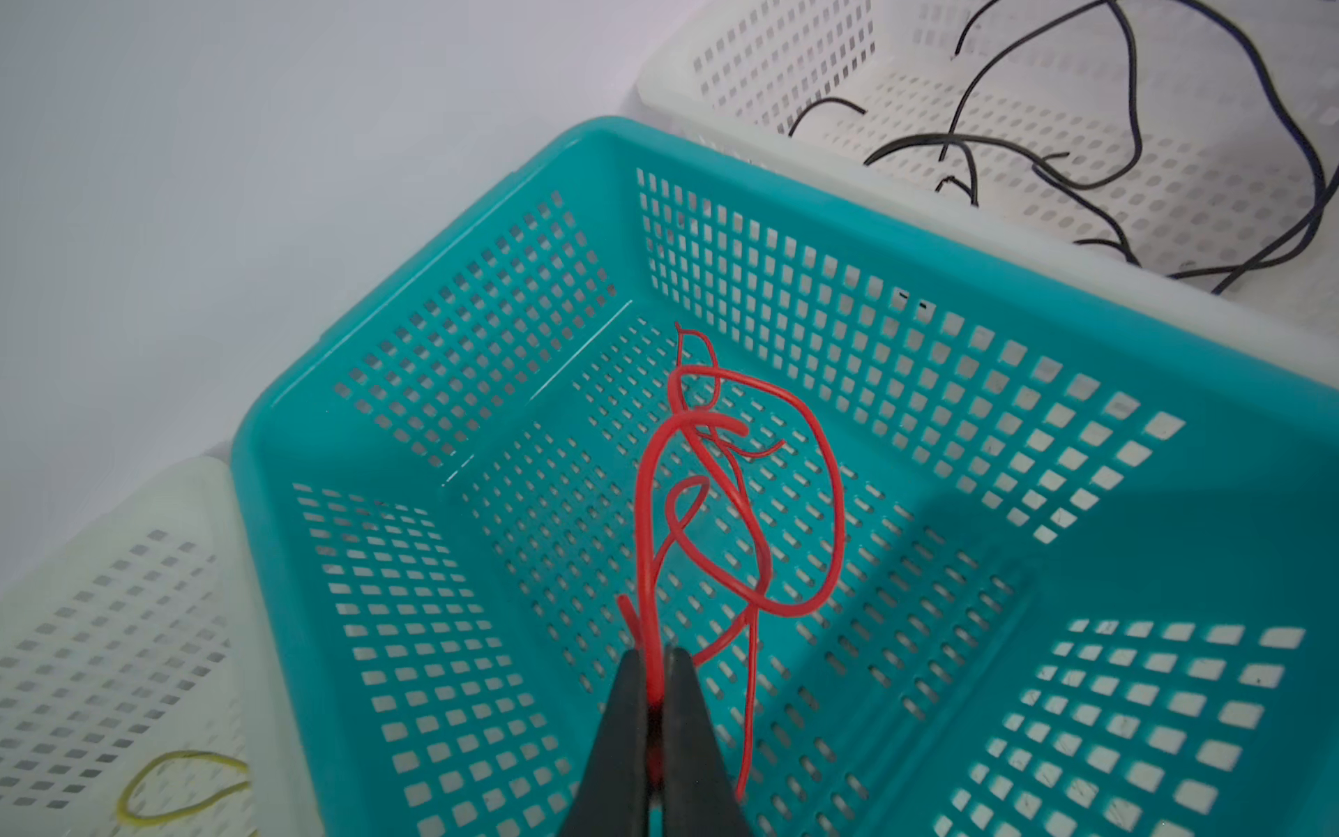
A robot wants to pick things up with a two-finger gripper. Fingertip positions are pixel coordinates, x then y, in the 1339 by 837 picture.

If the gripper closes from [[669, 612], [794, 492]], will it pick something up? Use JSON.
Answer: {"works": true}

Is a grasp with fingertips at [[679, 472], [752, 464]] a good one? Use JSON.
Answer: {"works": true}

